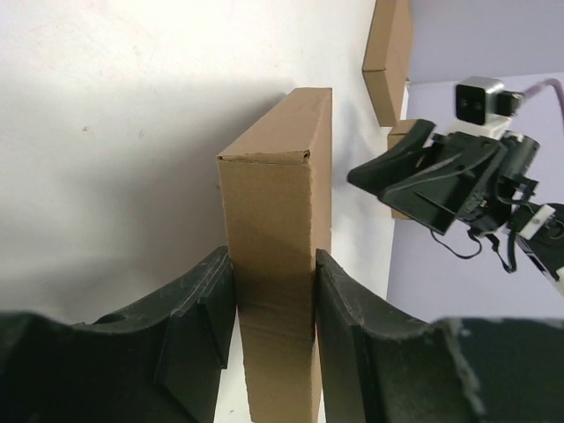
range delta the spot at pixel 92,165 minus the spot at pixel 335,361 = 7.6cm
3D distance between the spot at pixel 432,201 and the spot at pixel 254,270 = 25.4cm
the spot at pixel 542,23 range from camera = 59.8cm
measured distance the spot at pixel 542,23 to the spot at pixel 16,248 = 80.3cm
